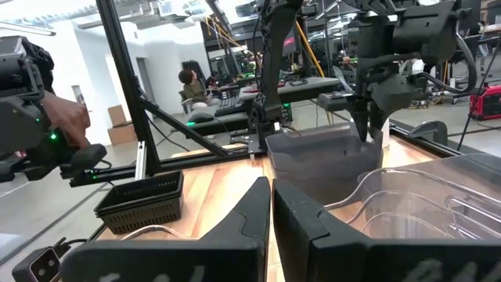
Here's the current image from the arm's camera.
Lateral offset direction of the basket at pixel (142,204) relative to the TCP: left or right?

left

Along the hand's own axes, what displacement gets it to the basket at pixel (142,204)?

21.3 cm to the left; 21.9 cm down; 30.7 cm forward

